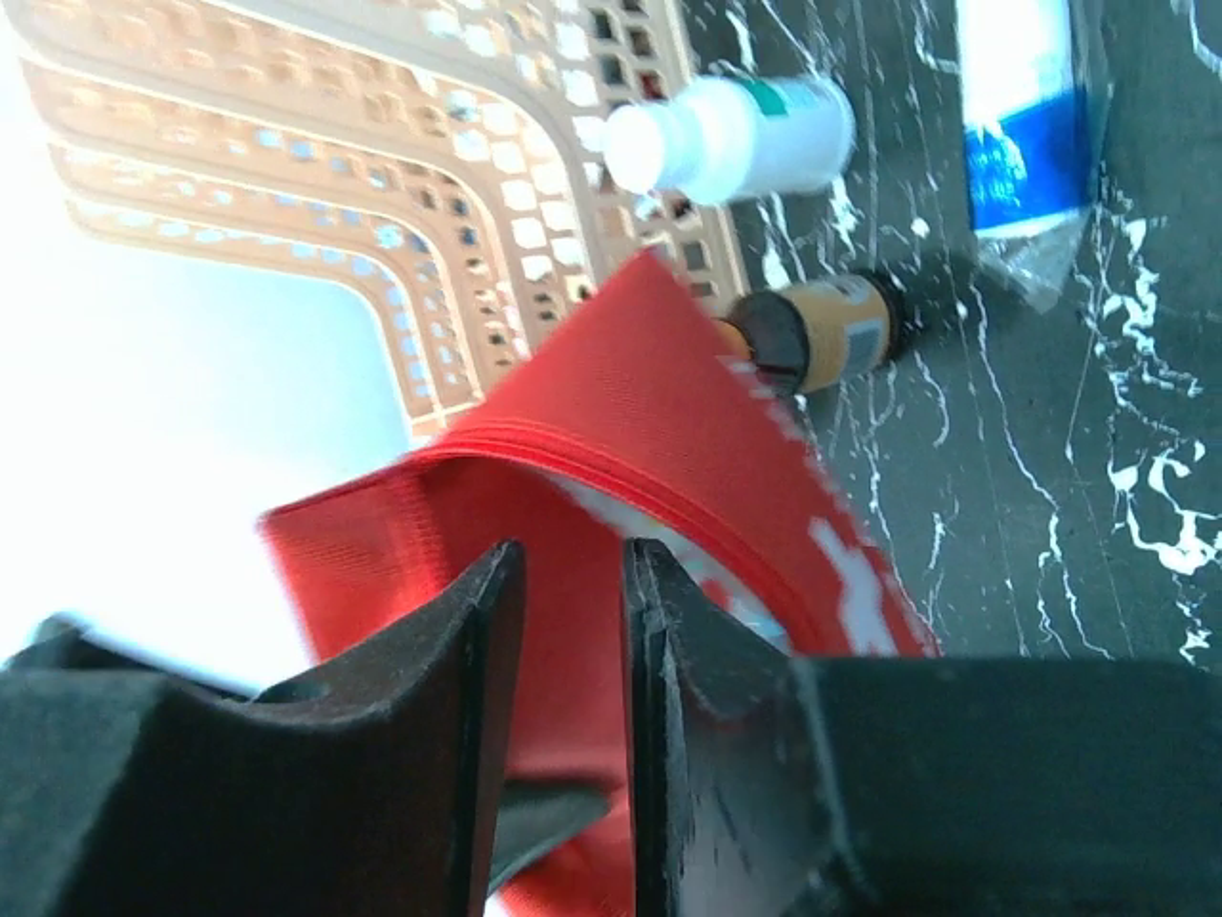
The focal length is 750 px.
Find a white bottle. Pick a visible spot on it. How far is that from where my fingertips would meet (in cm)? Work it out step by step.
Where the fingertips would meet: pixel (571, 550), depth ≈ 14.9 cm
White bottle: pixel (728, 142), depth ≈ 27.1 cm
Forward = object depth - fingertip depth = 27.1 - 14.9 = 12.2 cm
Right of the fingertips ≈ 5.0 cm
Down from the fingertips ≈ -13.4 cm
Straight-line distance = sqrt(forward^2 + right^2 + down^2) = sqrt(12.2^2 + 5.0^2 + (-13.4)^2) = 18.8 cm
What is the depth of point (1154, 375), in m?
0.240
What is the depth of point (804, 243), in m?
0.341
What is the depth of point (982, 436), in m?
0.296
